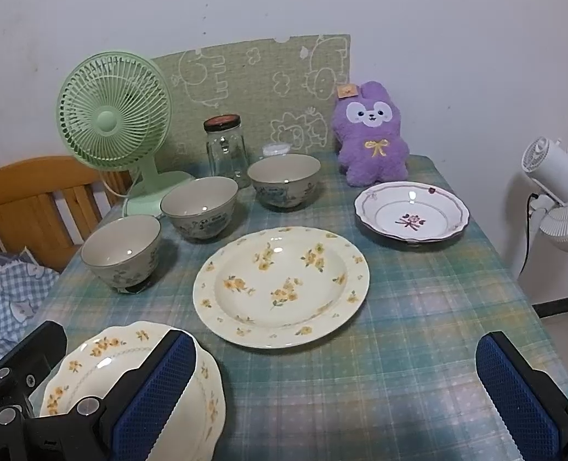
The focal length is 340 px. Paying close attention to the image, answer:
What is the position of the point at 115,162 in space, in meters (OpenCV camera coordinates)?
(-0.302, -0.119, 0.541)

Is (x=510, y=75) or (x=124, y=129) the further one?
(x=510, y=75)

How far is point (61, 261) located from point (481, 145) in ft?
4.192

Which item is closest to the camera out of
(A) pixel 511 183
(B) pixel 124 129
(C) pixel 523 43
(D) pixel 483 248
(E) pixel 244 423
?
(E) pixel 244 423

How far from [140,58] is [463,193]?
78.5 cm

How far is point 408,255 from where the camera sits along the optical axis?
1.435 ft

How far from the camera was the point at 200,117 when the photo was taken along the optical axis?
0.721 m

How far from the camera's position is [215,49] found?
0.635m

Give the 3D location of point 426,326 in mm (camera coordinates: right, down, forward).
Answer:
(152, 105, 332)

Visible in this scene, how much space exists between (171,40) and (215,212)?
44.0 cm

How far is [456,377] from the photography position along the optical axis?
27.3 centimetres

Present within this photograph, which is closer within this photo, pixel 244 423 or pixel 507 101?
pixel 244 423

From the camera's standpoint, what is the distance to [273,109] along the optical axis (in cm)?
70.5

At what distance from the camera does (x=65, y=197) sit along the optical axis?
0.818 meters

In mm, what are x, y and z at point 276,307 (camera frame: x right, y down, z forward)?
(-10, 88, 383)

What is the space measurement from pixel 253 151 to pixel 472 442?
695mm

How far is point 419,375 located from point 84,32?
0.918 metres

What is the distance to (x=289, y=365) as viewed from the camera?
32.1 cm

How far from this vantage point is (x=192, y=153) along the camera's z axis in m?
0.769

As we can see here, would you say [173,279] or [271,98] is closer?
[173,279]

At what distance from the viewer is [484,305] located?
13.36 inches

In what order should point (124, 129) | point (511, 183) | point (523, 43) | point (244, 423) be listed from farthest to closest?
point (511, 183) > point (523, 43) > point (124, 129) > point (244, 423)

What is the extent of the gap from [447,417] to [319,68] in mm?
654
